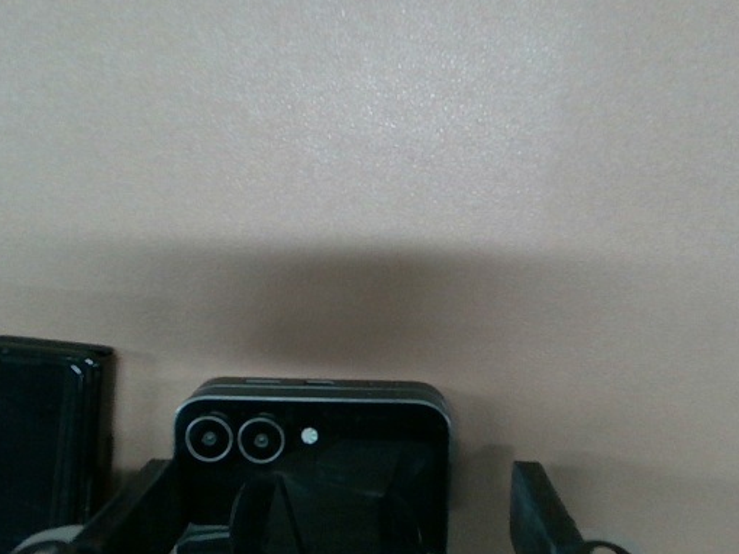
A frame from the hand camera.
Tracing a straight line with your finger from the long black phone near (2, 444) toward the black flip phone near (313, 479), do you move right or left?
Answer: Right.
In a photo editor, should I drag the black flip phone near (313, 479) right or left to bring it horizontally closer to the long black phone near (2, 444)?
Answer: Left.
